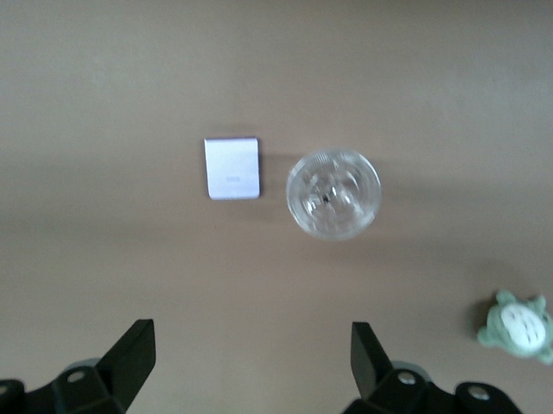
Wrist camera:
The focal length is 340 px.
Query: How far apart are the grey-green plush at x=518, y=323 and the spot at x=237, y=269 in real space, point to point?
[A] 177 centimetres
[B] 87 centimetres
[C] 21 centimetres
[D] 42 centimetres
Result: D
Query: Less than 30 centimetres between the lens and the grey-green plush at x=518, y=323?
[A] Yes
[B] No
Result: B
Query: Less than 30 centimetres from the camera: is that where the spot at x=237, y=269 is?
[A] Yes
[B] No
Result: B
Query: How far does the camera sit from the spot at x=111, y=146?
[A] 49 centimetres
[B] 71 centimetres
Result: A
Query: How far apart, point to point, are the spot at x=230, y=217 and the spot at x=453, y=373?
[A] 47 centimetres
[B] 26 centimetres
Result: A
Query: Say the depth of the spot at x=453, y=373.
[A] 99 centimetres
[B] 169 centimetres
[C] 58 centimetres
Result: C
